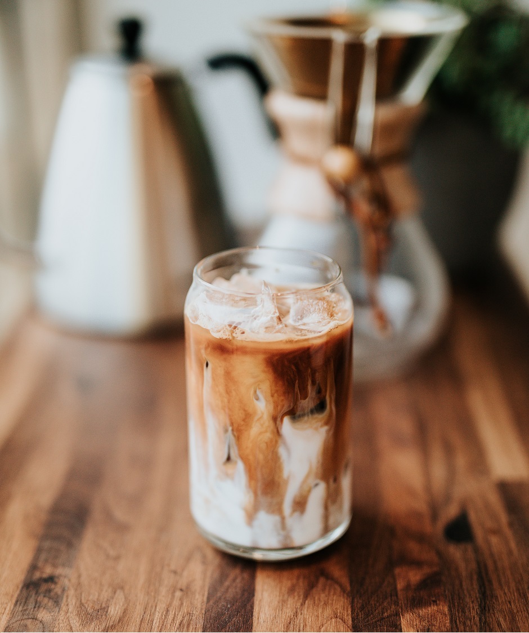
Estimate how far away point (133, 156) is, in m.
0.732
